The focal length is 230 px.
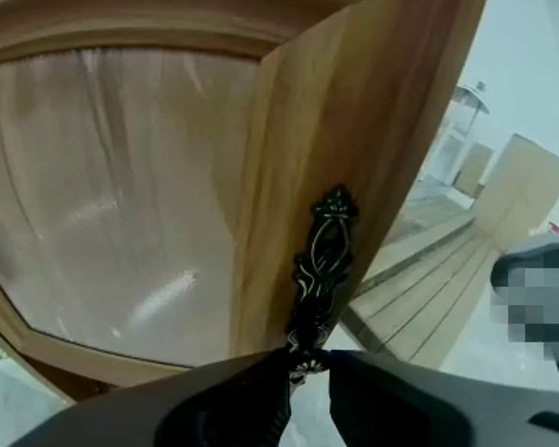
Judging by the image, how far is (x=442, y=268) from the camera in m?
0.948

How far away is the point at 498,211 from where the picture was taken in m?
1.562

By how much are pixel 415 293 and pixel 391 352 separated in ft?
1.004

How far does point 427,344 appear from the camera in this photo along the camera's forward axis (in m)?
0.597

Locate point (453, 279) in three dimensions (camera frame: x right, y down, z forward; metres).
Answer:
(0.817, 0.261, 0.899)

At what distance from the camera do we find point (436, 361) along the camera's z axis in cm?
55.1

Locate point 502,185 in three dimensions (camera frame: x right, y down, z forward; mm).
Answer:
(1962, -371, 1519)

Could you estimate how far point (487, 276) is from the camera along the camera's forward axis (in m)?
1.004

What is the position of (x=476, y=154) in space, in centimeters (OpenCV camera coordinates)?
(180.3, -67.1, 168.1)

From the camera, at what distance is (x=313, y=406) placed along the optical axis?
19.55 inches

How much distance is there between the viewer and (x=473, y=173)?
1719 mm

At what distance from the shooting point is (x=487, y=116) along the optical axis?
5.060 ft

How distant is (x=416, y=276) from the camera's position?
0.856 meters
